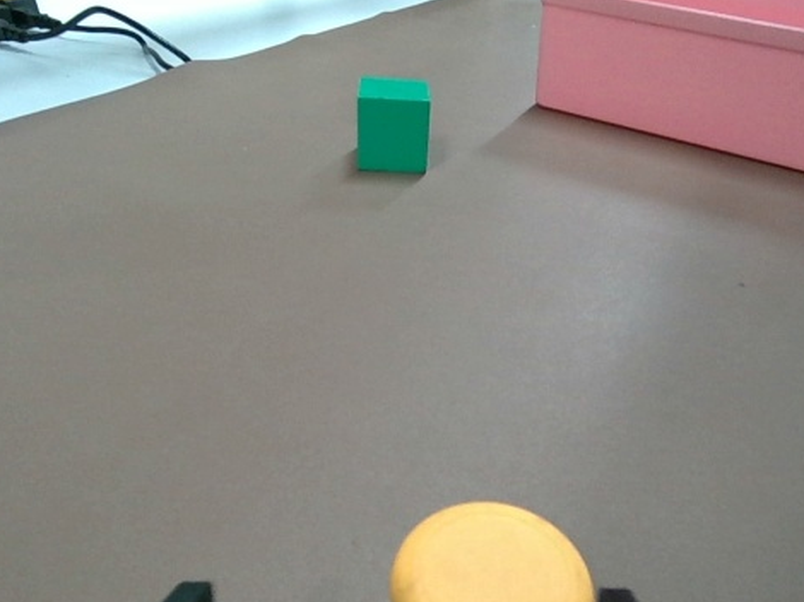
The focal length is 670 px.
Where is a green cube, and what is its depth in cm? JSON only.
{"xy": [396, 105], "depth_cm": 43.3}
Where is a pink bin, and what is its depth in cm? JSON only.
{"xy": [798, 79], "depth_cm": 49.9}
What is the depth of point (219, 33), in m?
0.761
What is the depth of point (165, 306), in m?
0.313
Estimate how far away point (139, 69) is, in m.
0.631
